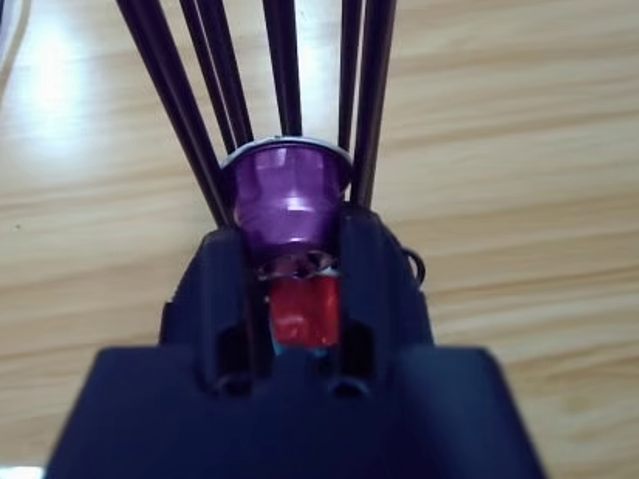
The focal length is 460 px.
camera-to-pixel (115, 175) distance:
10.9in
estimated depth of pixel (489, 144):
11.5in
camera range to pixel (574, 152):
11.5in
